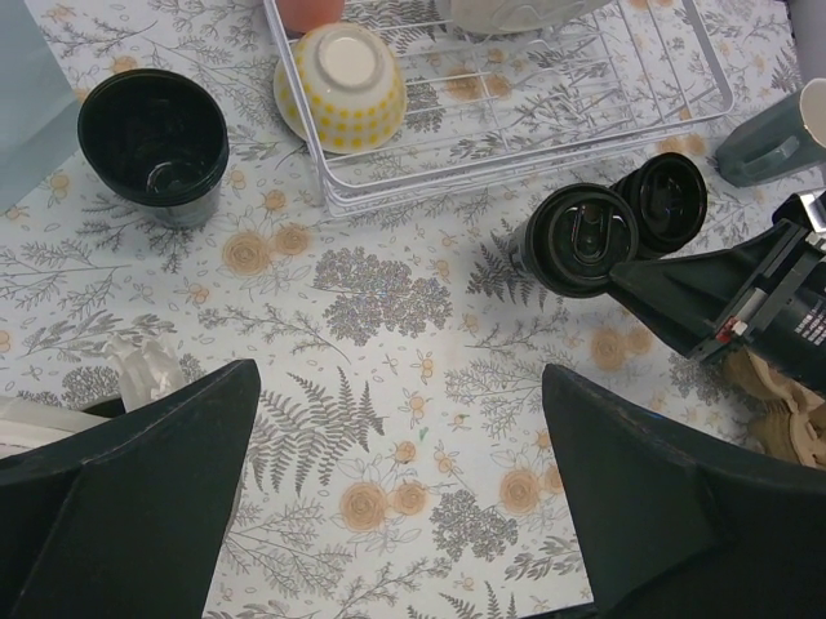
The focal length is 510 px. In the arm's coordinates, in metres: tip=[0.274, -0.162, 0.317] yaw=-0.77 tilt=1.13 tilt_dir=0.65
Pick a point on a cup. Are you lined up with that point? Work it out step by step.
Cup: at (150, 128)
Going straight down, the gripper lands at: (293, 411)
Error right in the picture ≈ -0.123 m
Error up in the picture ≈ 0.202 m
Picture right, in the arm's axes = (cos(yaw), sin(yaw)) = (cos(-0.77), sin(-0.77)) = (0.718, -0.696)
Picture up, in the arm's axes = (-sin(yaw), cos(yaw)) = (0.696, 0.718)
Move = error right × picture right + error up × picture up = -0.123 × (0.718, -0.696) + 0.202 × (0.696, 0.718) = (0.052, 0.231) m
Goal = tip + move = (0.274, -0.162) + (0.052, 0.231) = (0.326, 0.069) m
Length of the move = √(0.052² + 0.231²) = 0.237 m
Lined up (within 0.02 m)? 0.237 ≥ 0.02, so no
